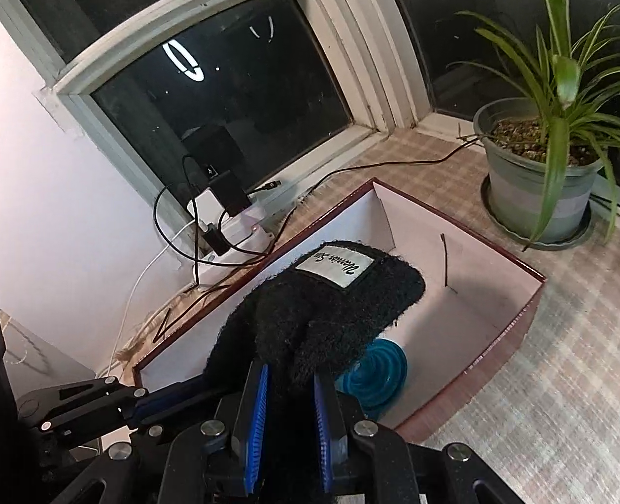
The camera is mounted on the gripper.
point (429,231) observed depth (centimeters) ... 26
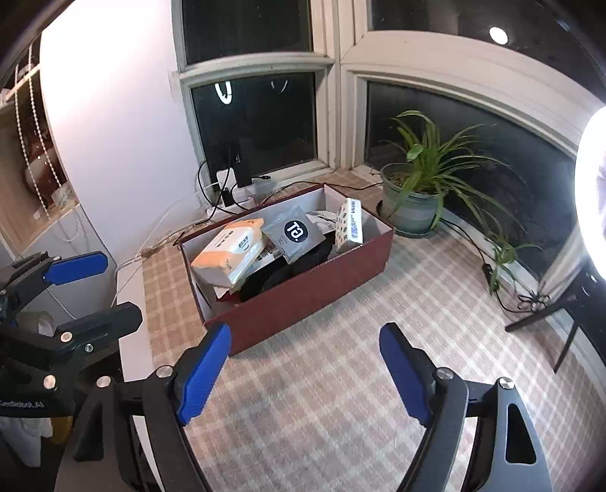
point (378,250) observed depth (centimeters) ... 36
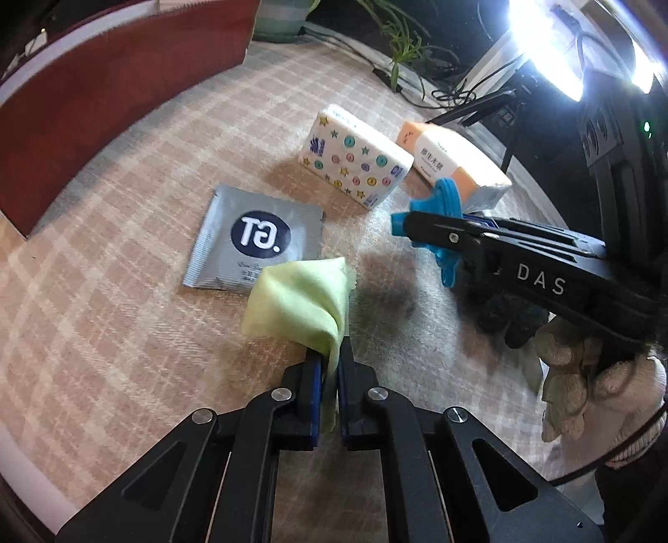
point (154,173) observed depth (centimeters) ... 14
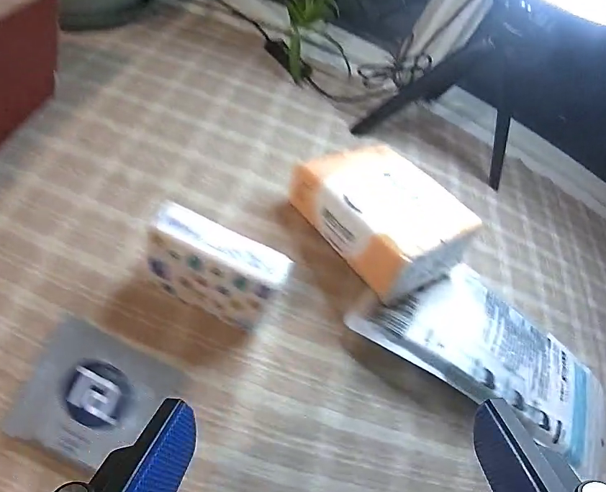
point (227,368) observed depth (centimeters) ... 24
